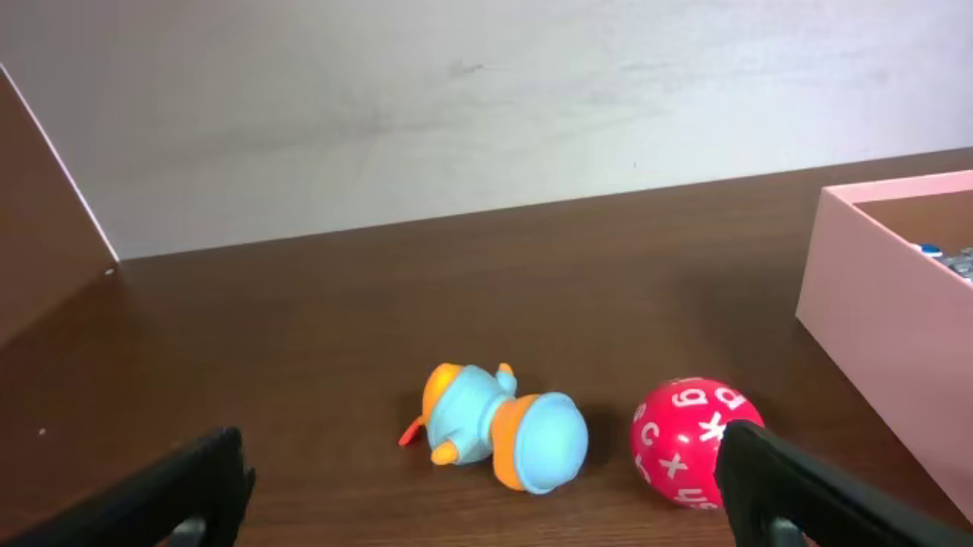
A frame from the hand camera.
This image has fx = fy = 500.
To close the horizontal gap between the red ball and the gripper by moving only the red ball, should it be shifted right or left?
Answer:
left
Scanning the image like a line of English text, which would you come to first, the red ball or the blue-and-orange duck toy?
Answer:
the blue-and-orange duck toy
